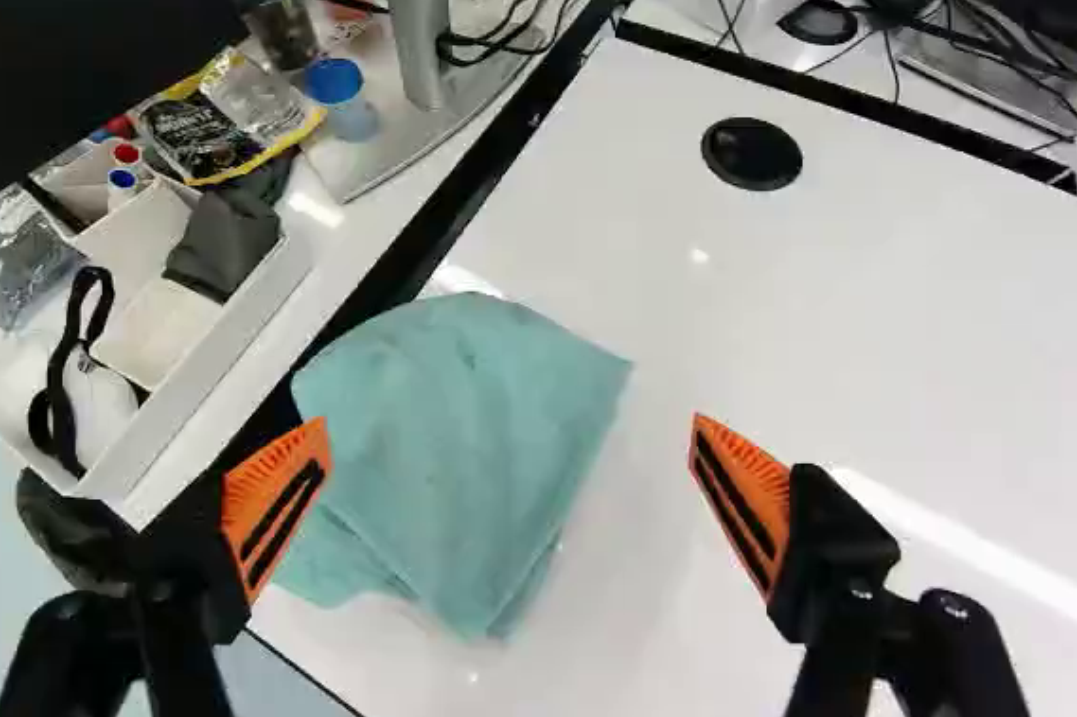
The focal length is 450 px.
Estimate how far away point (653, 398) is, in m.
0.308
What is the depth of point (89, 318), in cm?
37.6
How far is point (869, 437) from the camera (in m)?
0.295
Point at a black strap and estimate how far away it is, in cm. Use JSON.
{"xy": [52, 413], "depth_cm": 33.7}
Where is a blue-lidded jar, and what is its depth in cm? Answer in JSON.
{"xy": [332, 78], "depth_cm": 44.0}
